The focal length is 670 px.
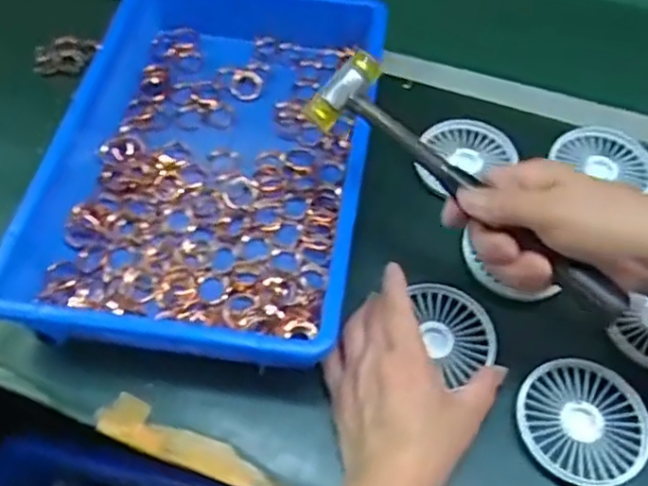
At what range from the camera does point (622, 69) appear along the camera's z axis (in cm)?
87.5

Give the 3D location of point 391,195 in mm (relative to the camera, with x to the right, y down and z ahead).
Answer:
(58, -42, 577)

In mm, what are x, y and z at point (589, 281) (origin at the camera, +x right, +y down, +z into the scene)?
(153, 22, 383)

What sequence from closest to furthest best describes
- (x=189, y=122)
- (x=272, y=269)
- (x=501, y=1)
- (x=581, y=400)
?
(x=581, y=400) < (x=272, y=269) < (x=189, y=122) < (x=501, y=1)

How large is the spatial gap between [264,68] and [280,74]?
0.017 m

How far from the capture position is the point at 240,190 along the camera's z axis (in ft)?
1.827

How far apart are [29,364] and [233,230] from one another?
178 mm

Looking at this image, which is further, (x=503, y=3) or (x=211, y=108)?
(x=503, y=3)

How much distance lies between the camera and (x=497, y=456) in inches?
17.87

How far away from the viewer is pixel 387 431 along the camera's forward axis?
1.368 ft

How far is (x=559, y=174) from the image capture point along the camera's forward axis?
383mm

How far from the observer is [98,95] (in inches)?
21.33

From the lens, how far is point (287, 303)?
50.9 centimetres

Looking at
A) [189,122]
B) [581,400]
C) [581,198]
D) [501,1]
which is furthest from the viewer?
[501,1]

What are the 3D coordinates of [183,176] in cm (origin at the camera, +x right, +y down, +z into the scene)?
(-11.9, -5.7, 56.9)

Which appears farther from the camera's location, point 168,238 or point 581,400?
point 168,238

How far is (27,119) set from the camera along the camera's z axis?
61.4cm

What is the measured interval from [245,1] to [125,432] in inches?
15.31

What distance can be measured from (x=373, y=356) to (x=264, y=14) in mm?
351

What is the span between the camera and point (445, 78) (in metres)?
0.636

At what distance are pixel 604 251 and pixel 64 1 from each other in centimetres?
57.1

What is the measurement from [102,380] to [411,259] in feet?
0.928

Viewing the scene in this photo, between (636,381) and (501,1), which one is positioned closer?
(636,381)
